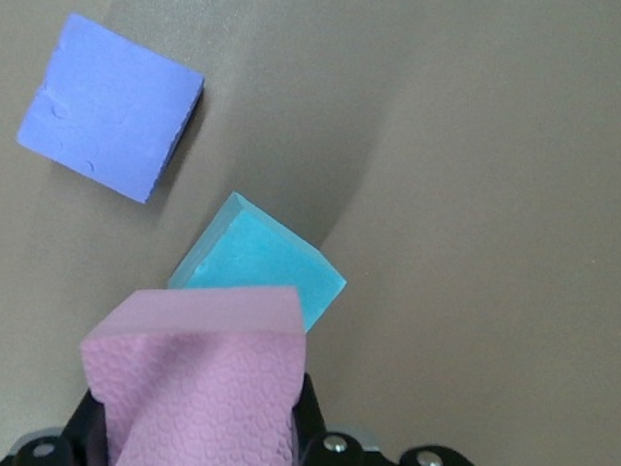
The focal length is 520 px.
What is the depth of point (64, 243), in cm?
27.7
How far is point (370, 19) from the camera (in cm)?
26.5
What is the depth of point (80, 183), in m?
0.27
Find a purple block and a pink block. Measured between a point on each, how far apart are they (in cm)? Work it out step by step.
Purple block: pixel (114, 104), depth ≈ 21.0 cm
Pink block: pixel (197, 369), depth ≈ 13.6 cm
Difference across the image ≈ 9.4 cm
Depth difference = 21.0 - 13.6 = 7.4 cm
Straight-line distance = √(difference across the image² + depth difference²) = √(9.4² + 7.4²) = 12.0 cm
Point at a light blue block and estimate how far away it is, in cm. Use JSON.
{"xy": [247, 250], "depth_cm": 22.5}
